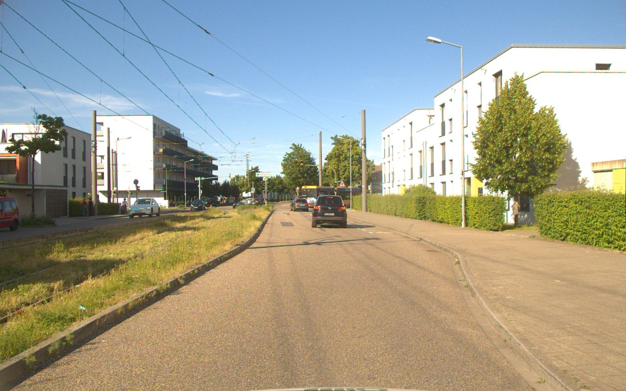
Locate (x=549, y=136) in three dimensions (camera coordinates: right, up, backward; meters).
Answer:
(9.72, 2.24, -22.10)

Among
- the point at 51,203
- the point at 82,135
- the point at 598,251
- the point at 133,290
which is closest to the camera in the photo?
the point at 133,290

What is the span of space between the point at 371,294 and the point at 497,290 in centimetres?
197

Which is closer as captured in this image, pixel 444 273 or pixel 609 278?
pixel 609 278

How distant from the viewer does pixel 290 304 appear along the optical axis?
24.3 ft

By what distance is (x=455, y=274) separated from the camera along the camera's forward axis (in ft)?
35.9

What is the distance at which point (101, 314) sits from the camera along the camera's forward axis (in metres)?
6.09

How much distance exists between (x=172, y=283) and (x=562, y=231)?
13.2m

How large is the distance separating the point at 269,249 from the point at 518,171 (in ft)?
40.2

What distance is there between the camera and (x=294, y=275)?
10.4 meters

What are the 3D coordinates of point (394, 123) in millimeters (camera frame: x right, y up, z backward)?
(8238, 7104, -56834)

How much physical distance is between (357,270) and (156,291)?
487cm

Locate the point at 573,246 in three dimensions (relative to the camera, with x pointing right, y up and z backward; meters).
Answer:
(6.94, -1.41, -14.33)

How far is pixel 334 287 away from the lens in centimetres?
911

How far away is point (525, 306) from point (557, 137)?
17.2 meters

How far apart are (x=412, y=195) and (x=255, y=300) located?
29.4 metres

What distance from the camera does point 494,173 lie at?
23.7m

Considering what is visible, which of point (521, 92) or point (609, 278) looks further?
point (521, 92)

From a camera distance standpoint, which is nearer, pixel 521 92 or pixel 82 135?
pixel 521 92

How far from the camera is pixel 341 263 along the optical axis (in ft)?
40.6

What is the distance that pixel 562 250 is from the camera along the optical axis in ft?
44.7

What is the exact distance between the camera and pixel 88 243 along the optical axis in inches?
715

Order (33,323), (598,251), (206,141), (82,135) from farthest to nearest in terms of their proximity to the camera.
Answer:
(82,135)
(206,141)
(598,251)
(33,323)
